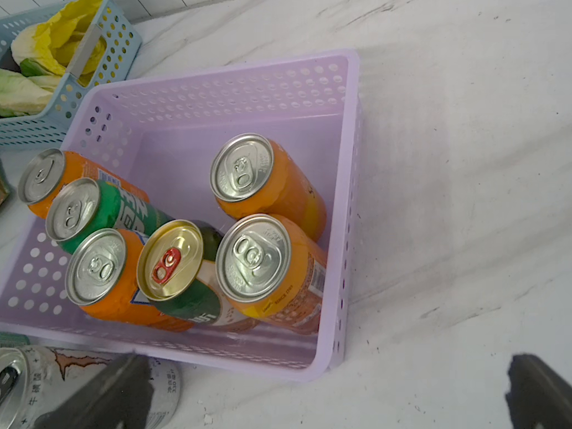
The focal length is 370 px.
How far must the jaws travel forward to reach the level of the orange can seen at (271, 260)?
approximately 12.5 cm

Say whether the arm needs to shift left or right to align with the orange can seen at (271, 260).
left

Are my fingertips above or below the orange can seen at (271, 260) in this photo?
below

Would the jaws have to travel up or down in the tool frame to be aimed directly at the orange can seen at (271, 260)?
down

